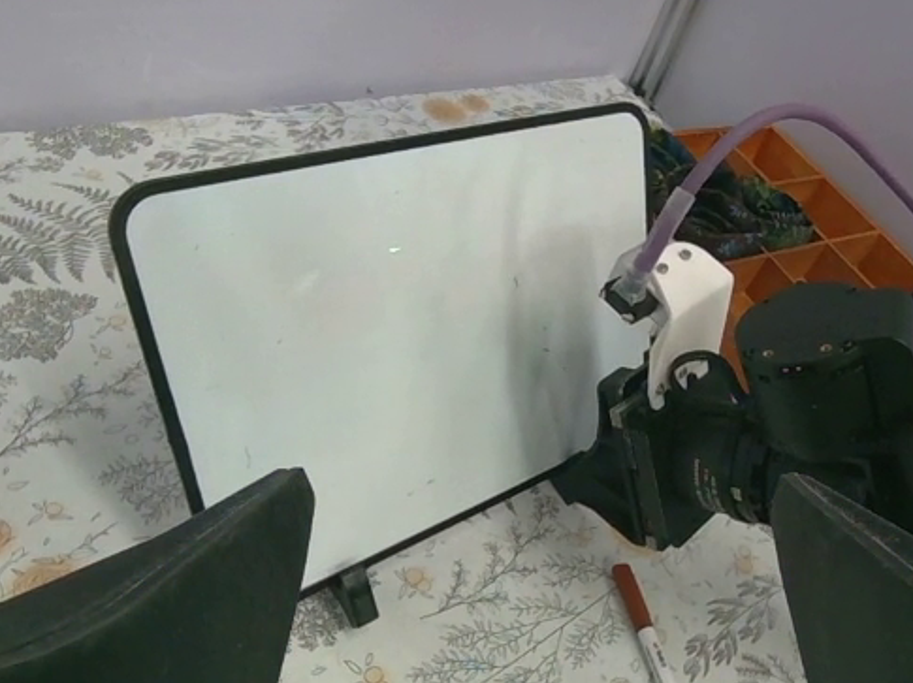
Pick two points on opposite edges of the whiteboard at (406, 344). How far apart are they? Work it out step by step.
Actual size ≈ 20.0 cm
Edge pixels: (373, 146), (437, 524)
Size in pixels = sqrt((437 - 373)^2 + (524 - 146)^2) = 383 px
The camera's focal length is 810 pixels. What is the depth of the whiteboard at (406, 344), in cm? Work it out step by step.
Depth = focal length * actual size / size in pixels = 810 * 20.0 / 383 = 42.3 cm
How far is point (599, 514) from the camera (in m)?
0.480
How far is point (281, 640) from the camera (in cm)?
13.3
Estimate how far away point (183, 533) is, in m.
0.109
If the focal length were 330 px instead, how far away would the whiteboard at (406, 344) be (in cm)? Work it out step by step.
Depth = focal length * actual size / size in pixels = 330 * 20.0 / 383 = 17.2 cm
